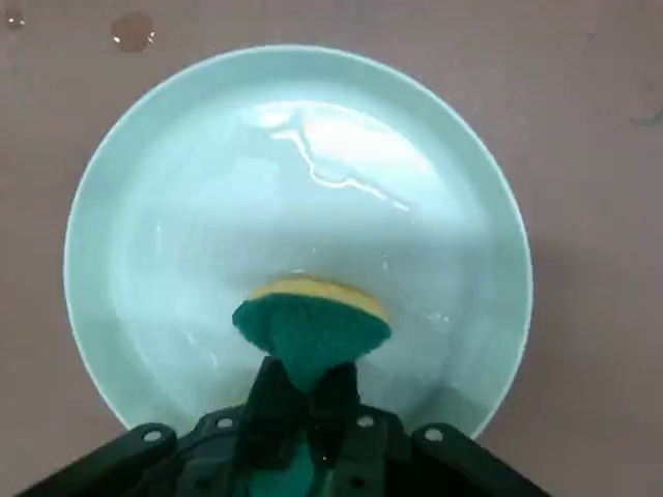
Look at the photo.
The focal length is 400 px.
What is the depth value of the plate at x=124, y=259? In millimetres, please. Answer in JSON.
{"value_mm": 173}
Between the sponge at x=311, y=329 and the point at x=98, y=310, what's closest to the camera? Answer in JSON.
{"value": "sponge at x=311, y=329"}
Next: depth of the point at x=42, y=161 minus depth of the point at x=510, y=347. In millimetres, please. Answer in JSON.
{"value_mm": 31}
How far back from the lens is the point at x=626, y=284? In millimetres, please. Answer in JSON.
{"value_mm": 156}
